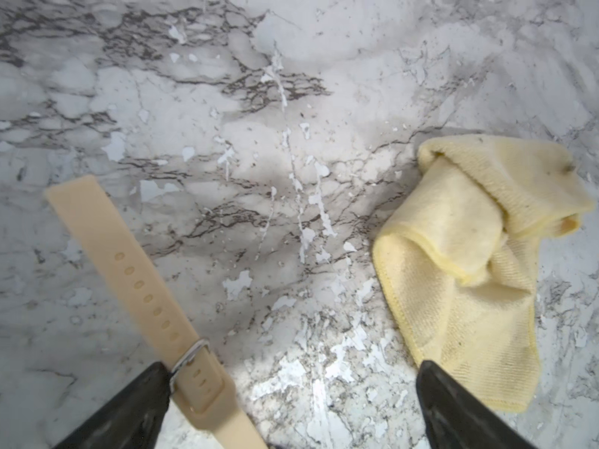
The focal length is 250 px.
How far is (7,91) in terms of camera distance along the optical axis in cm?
10.1

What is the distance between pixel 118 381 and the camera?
0.352 feet

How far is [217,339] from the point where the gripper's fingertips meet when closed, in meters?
0.05

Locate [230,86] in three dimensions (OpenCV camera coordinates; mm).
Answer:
(-39, -73, 142)

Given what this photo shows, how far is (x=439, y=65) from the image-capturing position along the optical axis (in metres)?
0.22

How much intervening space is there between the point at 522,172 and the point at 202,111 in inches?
8.60

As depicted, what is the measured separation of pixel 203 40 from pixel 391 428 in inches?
9.71

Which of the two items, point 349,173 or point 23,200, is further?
point 349,173

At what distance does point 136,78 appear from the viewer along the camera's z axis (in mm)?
122

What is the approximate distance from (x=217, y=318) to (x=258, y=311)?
0.02 m

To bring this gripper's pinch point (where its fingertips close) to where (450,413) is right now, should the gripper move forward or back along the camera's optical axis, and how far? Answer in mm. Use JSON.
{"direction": "back", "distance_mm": 21}

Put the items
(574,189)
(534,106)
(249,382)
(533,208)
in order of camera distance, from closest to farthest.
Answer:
(249,382) → (533,208) → (574,189) → (534,106)

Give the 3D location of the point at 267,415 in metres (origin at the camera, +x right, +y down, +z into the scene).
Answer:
(-0.017, 0.096, 0.133)

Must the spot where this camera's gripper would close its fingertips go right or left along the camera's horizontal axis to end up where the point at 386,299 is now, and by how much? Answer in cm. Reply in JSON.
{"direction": "right", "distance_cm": 6.2}

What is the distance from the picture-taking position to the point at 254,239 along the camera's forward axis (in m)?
0.14

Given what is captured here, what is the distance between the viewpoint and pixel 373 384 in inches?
6.34

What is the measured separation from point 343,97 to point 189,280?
5.74 inches

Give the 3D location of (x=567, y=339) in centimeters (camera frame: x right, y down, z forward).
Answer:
(26.5, 10.7, 26.0)

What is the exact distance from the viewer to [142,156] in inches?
4.72

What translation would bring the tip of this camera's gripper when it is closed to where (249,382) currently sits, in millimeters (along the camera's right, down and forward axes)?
(-22, 26, 36)

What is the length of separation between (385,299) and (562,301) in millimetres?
226

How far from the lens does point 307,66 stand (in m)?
0.16

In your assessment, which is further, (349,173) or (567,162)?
(567,162)

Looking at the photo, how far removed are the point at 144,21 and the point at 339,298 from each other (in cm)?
17.7

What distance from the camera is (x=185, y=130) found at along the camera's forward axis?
0.13 meters

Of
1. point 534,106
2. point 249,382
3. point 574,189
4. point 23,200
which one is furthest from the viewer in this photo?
point 534,106

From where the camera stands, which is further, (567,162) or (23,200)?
(567,162)
